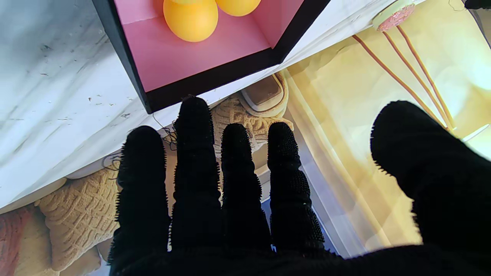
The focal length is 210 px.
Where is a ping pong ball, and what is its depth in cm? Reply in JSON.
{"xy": [191, 18], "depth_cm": 14.4}
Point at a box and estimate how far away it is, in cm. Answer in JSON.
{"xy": [176, 68], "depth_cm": 16.5}
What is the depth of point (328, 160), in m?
0.533
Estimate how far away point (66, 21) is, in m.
0.136
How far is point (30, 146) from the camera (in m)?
0.247
